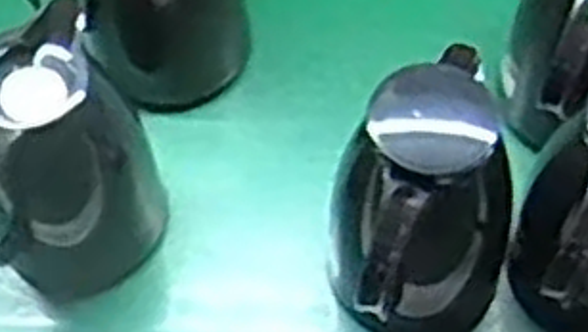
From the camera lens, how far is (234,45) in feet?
3.32

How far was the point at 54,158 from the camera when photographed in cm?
82.5

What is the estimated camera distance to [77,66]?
0.81 m

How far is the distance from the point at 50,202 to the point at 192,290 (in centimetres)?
15.7

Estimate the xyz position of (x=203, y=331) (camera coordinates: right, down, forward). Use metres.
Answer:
(-0.069, 0.127, 0.941)

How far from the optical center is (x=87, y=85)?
81.7 centimetres

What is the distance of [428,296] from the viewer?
0.88m

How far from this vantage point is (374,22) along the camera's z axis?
3.463 ft

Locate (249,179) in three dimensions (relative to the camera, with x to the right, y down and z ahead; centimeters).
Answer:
(-3.6, 1.1, 99.5)

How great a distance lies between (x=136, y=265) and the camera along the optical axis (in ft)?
3.14

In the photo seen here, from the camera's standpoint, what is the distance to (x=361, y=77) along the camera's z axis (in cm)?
101.5

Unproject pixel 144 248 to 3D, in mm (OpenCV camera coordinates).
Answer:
(-116, 64, 955)

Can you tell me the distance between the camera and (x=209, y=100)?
39.91 inches

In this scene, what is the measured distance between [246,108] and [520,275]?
0.27m

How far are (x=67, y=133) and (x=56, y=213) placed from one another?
6.9 centimetres
